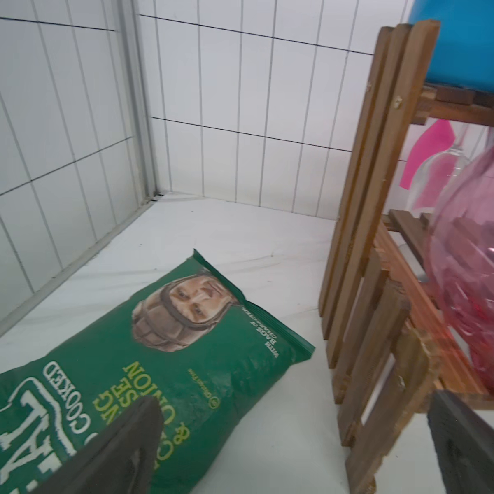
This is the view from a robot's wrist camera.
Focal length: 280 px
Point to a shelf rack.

column 363, row 239

